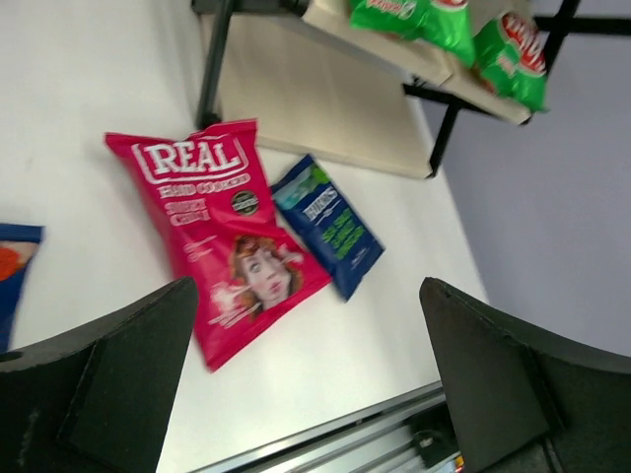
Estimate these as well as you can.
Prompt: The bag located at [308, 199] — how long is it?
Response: 18.8 cm

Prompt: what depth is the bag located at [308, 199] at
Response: 54.1 cm

